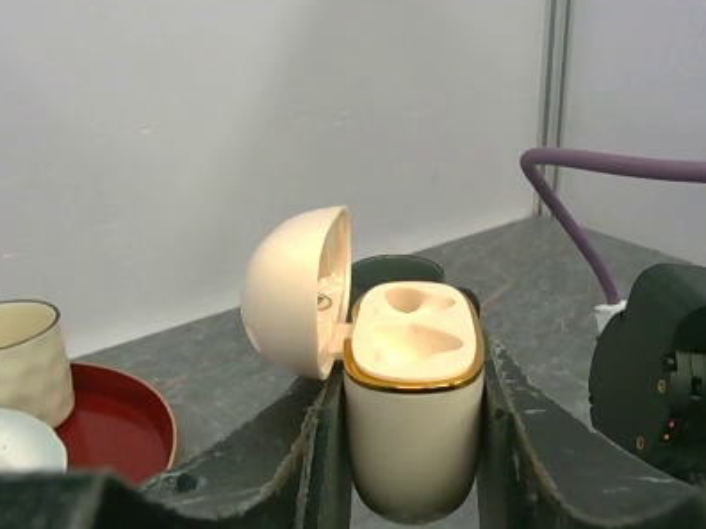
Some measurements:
The point at (544, 91) lies at roughly 100 cm from the camera.
From the lens, the point at (81, 84) is about 66 cm away.
In this image, the depth of the lid at (295, 289) is roughly 10 cm.
Between the pale peach charging case at (414, 431) and the point at (655, 52), the more distant from the lens is the point at (655, 52).
Checking the point at (507, 50) against the point at (20, 424), the farther from the camera turns out to be the point at (507, 50).
Of the point at (660, 326) and the point at (662, 130), the one farther from the camera is the point at (662, 130).
As the crow flies, the lid at (295, 289) to the pale peach charging case at (414, 431) is 3 cm.
